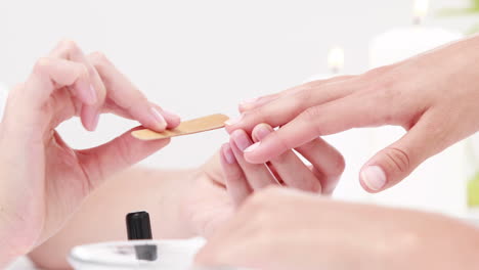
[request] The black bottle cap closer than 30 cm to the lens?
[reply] nope
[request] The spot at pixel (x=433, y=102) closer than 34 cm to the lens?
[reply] nope
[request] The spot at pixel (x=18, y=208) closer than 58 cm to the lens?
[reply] nope
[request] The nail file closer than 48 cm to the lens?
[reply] nope
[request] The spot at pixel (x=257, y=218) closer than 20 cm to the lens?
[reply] nope
